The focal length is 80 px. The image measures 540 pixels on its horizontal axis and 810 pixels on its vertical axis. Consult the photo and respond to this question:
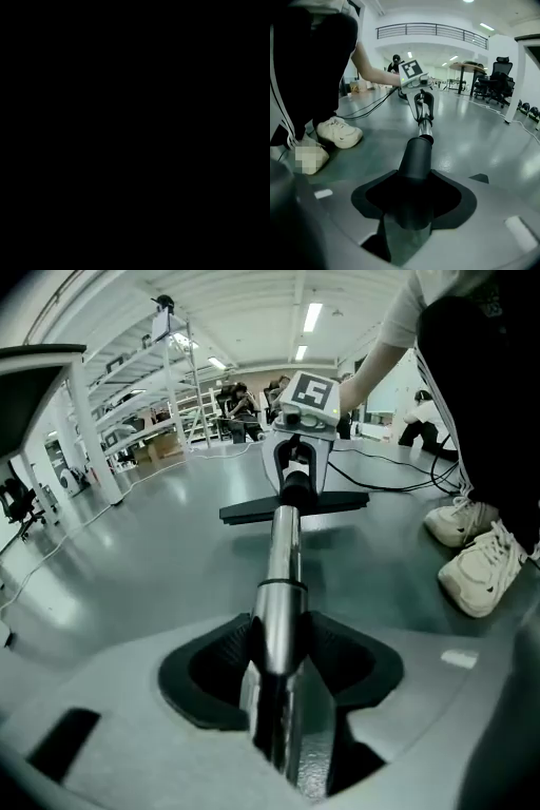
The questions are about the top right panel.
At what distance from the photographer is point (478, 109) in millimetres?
594

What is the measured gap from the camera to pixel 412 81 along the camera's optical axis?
219mm

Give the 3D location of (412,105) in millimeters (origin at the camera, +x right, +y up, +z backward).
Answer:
(25, 99, -259)

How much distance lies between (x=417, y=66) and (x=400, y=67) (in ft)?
0.174

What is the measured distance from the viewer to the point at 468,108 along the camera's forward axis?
60.8cm

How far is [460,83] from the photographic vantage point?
1.490 metres

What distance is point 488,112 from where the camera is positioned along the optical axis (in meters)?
0.541

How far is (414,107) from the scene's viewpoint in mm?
260

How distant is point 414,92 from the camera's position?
246mm

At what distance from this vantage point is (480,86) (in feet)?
5.578

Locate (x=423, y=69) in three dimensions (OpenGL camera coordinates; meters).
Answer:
(0.049, 0.195, -0.192)

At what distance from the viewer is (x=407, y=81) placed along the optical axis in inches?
8.36

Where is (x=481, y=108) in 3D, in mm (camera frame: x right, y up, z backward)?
(829, 296, -624)

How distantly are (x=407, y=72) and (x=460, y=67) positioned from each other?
2.244m
